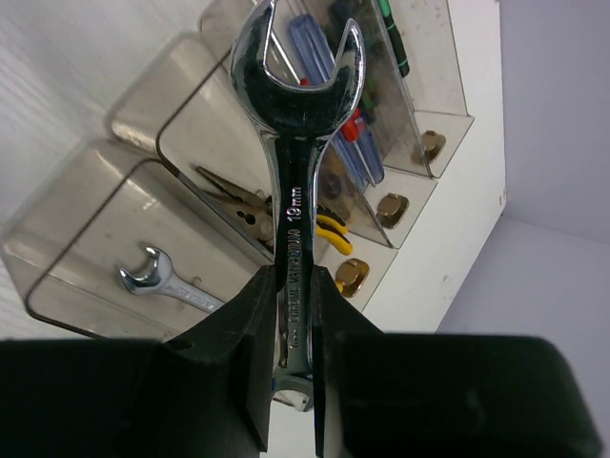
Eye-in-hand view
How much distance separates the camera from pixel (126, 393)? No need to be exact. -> 3 cm
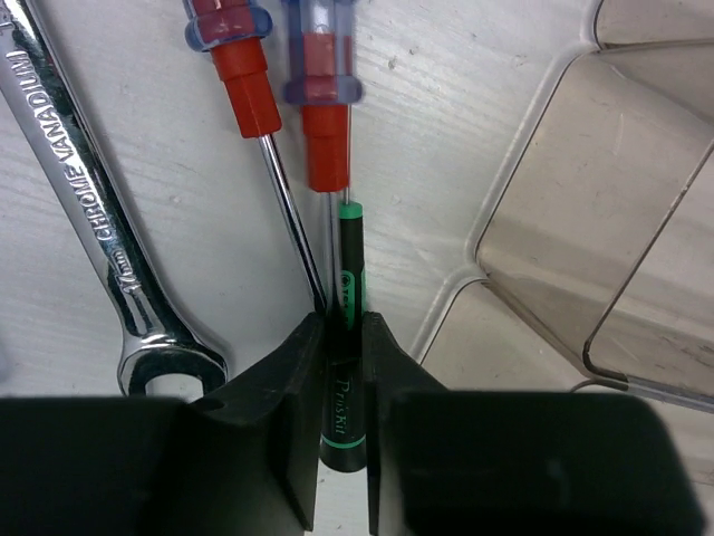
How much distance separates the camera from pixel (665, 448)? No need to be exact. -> 3 cm
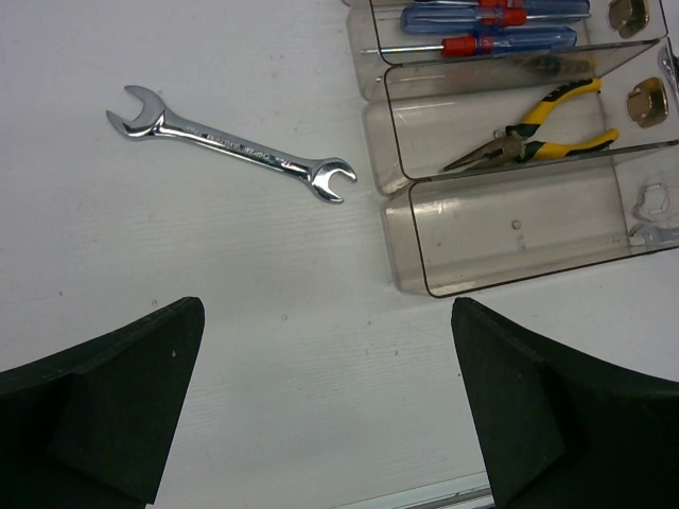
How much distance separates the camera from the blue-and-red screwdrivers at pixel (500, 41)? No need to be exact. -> 33 cm
